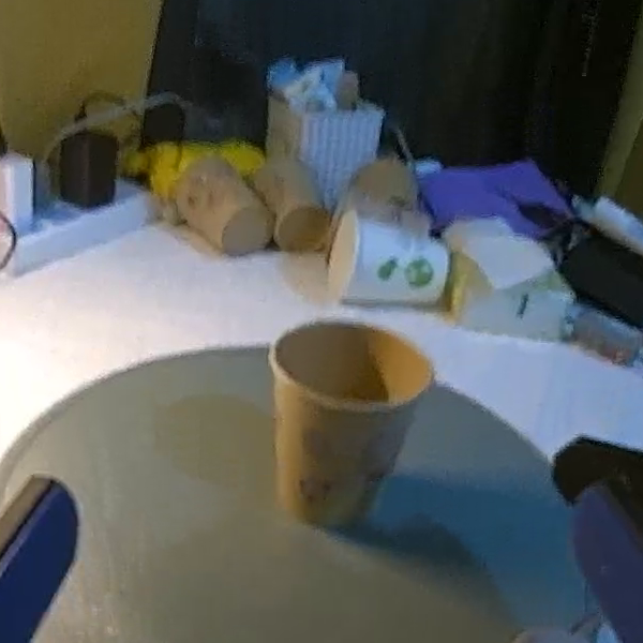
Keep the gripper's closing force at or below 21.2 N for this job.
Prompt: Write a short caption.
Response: A brown cup stands upright in front of a cluttered row of items.

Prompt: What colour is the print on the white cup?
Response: green

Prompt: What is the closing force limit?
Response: 21.2 N

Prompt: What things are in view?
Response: paper cups, a small basket, a power strip, a round mat

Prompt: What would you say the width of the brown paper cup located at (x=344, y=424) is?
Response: 6.2 cm

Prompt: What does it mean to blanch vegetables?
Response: boil briefly, then chill in ice water

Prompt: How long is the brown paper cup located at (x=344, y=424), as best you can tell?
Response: 10.0 cm

